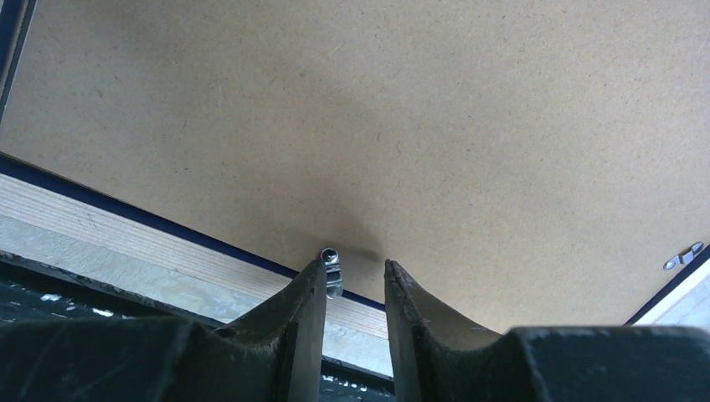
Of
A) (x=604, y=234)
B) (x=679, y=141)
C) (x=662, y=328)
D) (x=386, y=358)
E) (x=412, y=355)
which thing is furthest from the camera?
(x=386, y=358)

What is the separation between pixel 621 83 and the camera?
0.142 meters

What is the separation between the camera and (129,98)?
0.116m

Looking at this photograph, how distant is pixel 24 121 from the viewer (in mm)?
115

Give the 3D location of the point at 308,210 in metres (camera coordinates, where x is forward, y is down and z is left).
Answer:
(0.147, 0.002, 0.022)

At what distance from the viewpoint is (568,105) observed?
0.143m

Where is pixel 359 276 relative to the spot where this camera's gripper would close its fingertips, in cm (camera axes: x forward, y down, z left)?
(2.0, 0.6, -0.1)

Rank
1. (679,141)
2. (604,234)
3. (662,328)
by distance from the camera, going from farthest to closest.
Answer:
(604,234)
(679,141)
(662,328)

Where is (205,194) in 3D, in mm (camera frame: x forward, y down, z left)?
(137, -4, 59)

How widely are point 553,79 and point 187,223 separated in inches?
5.97

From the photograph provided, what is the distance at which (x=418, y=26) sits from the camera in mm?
121

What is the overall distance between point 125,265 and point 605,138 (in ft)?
0.687

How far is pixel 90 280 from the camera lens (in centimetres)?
15.3

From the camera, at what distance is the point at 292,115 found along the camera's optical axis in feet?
0.419

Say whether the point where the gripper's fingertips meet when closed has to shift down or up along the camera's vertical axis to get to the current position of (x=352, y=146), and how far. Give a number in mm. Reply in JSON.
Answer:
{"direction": "up", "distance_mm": 49}

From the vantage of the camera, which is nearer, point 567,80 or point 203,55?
point 203,55

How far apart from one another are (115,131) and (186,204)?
0.034m

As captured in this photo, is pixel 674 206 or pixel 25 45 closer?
pixel 25 45

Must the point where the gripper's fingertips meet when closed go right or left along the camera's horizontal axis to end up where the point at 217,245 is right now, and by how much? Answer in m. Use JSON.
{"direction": "left", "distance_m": 0.058}

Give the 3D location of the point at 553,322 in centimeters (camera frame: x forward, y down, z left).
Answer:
(20.8, 6.7, -11.0)

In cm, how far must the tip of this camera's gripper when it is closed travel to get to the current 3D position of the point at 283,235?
3.4

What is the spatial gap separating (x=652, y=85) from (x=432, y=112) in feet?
0.301

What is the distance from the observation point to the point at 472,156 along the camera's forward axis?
0.147 m

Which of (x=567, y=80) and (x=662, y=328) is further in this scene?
(x=567, y=80)

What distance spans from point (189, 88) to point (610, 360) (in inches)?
5.00

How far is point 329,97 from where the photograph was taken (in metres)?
0.127

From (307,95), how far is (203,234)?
0.230 ft
